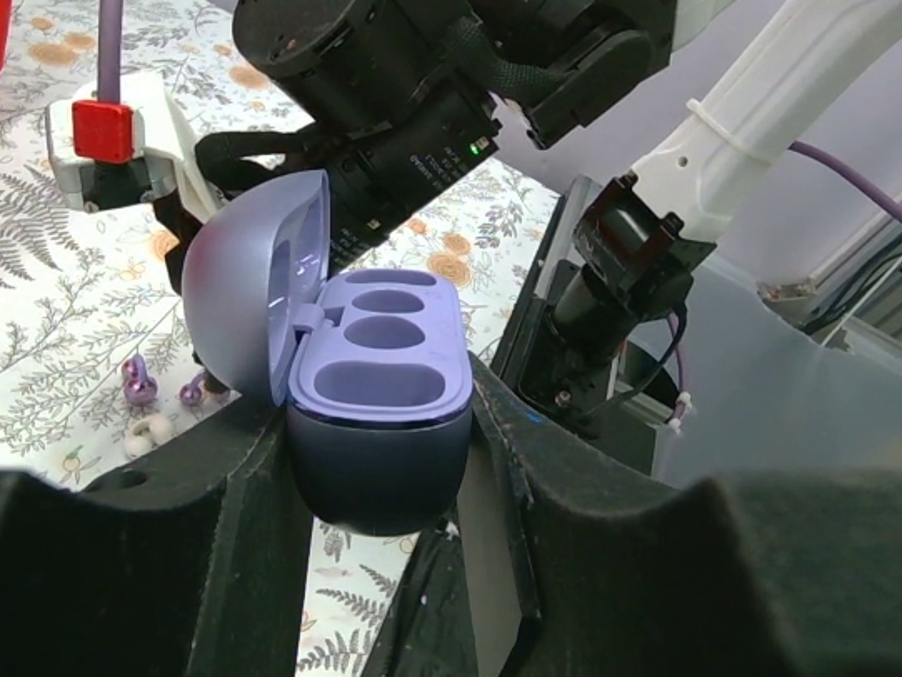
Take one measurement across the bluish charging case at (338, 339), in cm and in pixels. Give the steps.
Real size ≈ 5.6 cm
Edge pixels: (235, 200), (454, 495)
Apparent size = √((454 - 235)² + (495 - 200)²) = 367 px
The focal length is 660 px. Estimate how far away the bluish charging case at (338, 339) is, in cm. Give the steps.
Depth = focal length · real size / apparent size = 660 · 5.6 / 367 = 10.1 cm
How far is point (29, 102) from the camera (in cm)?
52.5
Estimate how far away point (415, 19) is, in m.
0.22
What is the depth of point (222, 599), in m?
0.06
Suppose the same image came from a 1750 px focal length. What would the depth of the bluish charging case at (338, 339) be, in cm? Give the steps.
Depth = focal length · real size / apparent size = 1750 · 5.6 / 367 = 26.7 cm
